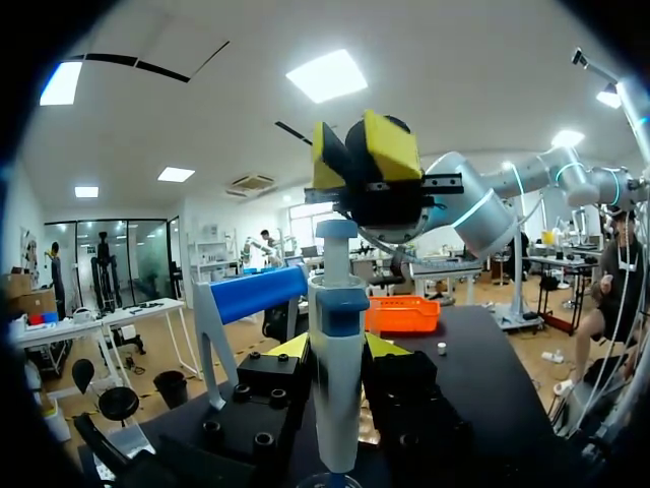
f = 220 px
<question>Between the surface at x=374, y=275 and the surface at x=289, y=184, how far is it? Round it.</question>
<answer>Around 275 centimetres</answer>
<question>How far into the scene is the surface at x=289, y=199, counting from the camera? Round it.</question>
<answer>Around 556 centimetres</answer>
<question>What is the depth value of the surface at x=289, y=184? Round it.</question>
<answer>Around 470 centimetres</answer>
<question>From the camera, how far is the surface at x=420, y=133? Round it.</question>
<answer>Around 270 centimetres</answer>
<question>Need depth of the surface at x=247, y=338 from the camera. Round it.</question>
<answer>Around 250 centimetres</answer>
